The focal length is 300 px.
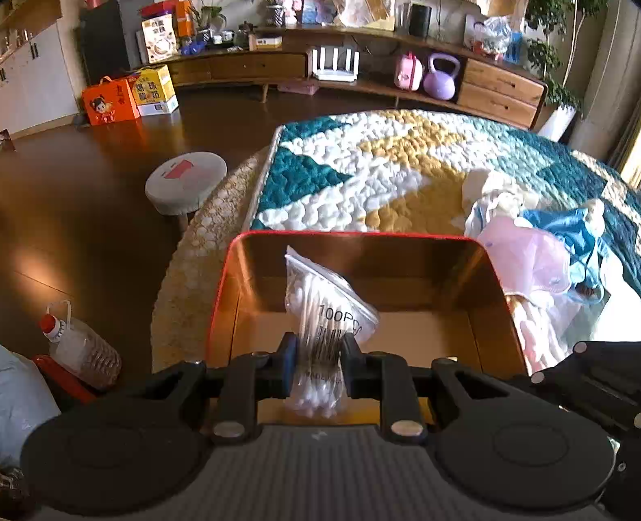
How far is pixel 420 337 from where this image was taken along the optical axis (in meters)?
0.219

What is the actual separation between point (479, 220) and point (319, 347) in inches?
8.82

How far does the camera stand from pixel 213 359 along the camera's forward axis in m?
0.157

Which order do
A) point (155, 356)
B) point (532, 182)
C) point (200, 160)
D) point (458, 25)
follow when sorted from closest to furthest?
point (155, 356) → point (532, 182) → point (200, 160) → point (458, 25)

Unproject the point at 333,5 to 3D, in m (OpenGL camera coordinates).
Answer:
(0.081, 1.478, -1.298)

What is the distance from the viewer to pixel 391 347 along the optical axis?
21.4 centimetres

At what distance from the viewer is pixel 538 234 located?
8.67 inches

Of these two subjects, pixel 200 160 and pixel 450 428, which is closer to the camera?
pixel 450 428

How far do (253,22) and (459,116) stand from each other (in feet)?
5.490

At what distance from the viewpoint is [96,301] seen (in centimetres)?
80.9

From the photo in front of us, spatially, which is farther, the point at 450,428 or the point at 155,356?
the point at 155,356

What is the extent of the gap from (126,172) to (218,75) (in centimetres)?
79.9

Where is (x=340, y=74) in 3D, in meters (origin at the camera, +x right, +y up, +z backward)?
(0.119, 1.082, -1.529)

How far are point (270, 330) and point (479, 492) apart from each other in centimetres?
20.3

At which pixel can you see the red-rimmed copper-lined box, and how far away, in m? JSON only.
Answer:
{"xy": [224, 281], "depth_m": 0.180}

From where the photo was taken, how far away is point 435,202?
0.330m

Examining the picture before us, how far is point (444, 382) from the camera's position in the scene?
0.077m

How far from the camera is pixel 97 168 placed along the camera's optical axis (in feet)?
4.231
